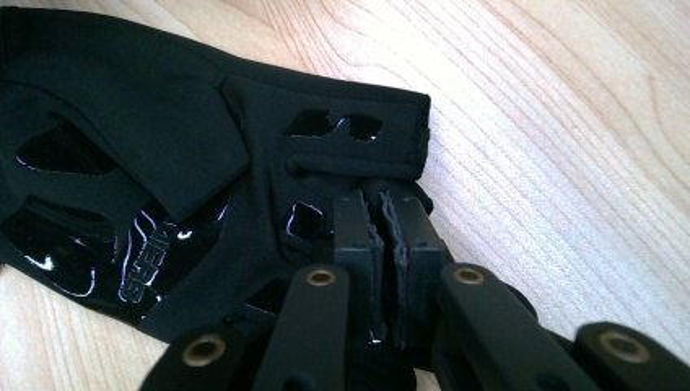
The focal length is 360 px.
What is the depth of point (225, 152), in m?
0.103
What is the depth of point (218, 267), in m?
0.095
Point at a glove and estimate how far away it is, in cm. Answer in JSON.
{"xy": [186, 150], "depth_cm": 10.2}
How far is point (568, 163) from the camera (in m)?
0.116
